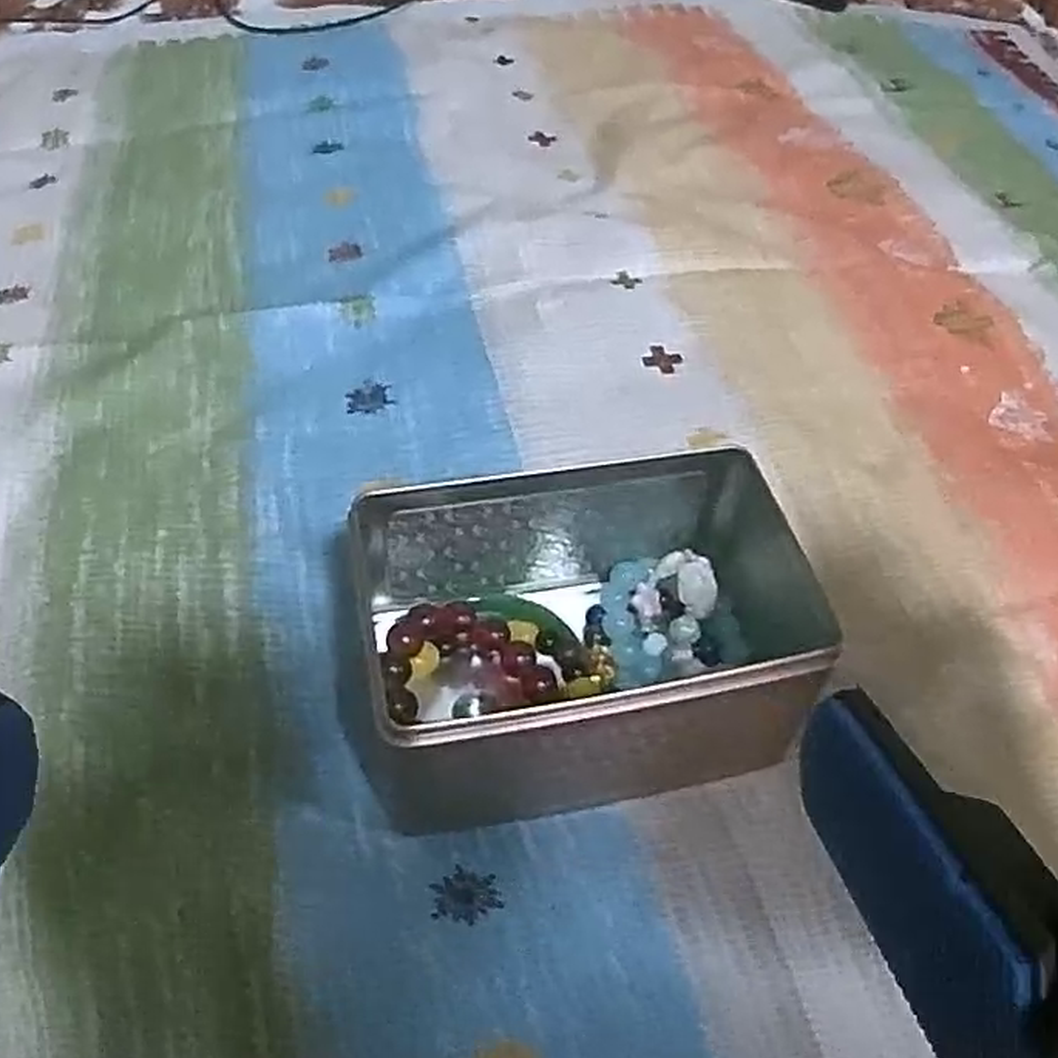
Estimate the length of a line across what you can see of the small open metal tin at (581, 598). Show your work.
Physical span ≈ 11.5 cm
Endpoints: (566, 467), (606, 805)
Apparent span = √((606 - 566)² + (805 - 467)²) = 340 px
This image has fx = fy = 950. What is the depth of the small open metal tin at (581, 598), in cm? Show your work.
Depth = focal length · physical span / apparent span = 950 · 11.5 / 340 = 32.1 cm
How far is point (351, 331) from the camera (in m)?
0.463
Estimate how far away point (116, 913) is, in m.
0.262
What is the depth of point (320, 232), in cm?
52.5
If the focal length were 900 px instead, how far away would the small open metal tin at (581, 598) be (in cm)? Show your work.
Depth = focal length · physical span / apparent span = 900 · 11.5 / 340 = 30.4 cm
